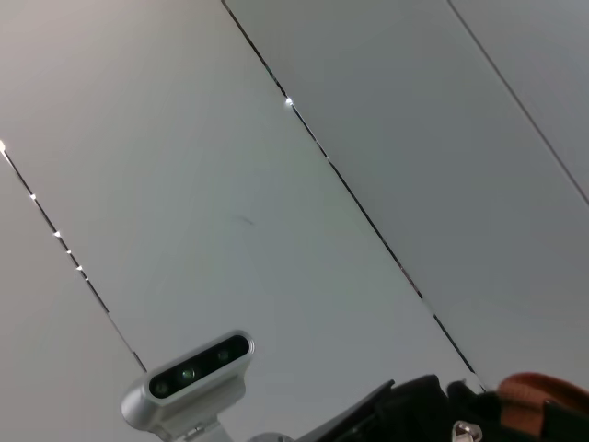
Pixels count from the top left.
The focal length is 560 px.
(1) Range to the point at 177,181?
Solution: Approx. 0.821 metres.
(2) is the point at 239,140 further away than 0.4 metres from cam
Write 1 for yes and 0 for no.
Solution: 1
(3) How far away does the point at 101,17 sit from the point where this was shot?
Solution: Approx. 0.837 metres.
(4) Camera distance of the point at 220,333?
Solution: Approx. 0.794 metres.
(5) From the camera, how far is the point at 85,107?
Solution: Approx. 0.810 metres.
